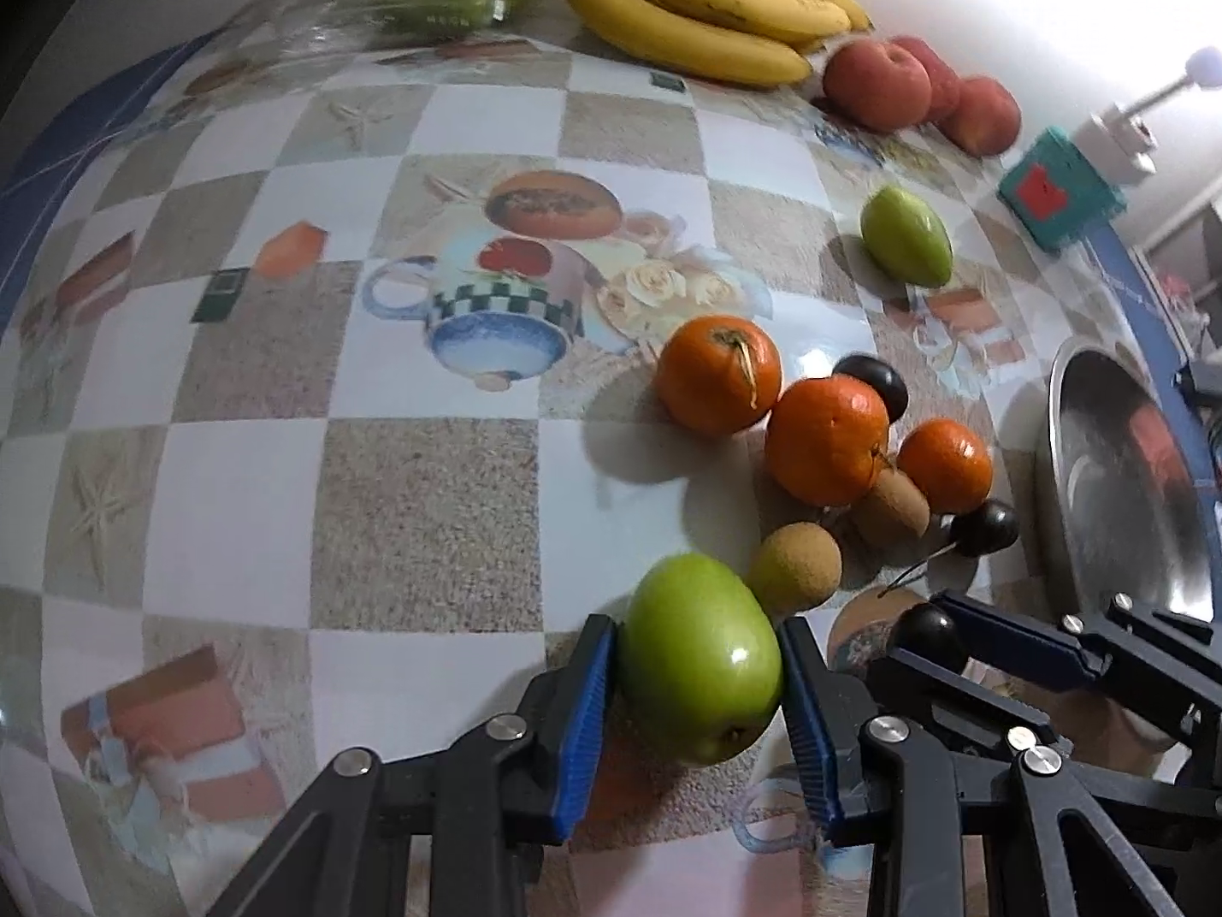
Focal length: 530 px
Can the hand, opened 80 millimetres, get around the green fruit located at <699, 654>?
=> Yes.
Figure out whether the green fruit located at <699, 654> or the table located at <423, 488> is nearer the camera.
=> The green fruit is in front.
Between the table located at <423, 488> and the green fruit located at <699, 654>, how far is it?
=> I'd say 90 millimetres.
